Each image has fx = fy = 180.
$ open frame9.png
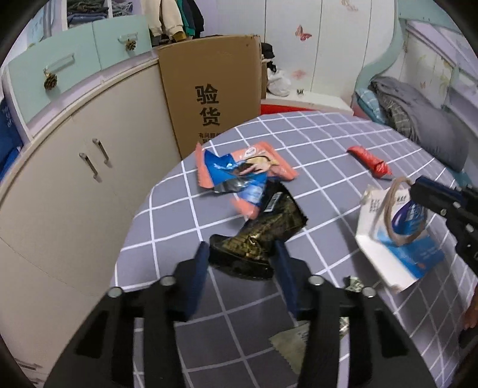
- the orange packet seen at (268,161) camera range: 168 millimetres.
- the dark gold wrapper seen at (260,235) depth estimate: 109 millimetres.
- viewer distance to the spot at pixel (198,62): 605 millimetres.
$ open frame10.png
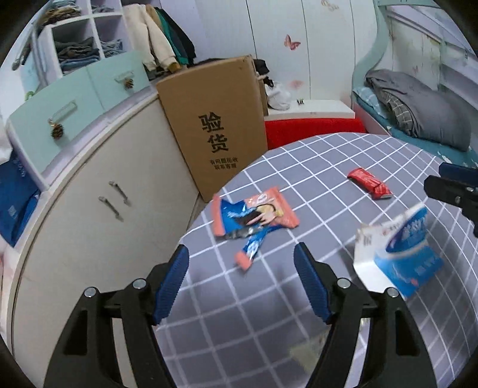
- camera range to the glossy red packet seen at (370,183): 190 millimetres.
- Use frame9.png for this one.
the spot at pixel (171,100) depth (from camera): 762 millimetres.
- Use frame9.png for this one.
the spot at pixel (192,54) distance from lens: 573 millimetres.
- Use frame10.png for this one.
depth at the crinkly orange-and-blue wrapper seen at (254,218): 194 millimetres.
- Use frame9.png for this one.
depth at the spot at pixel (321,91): 1211 millimetres.
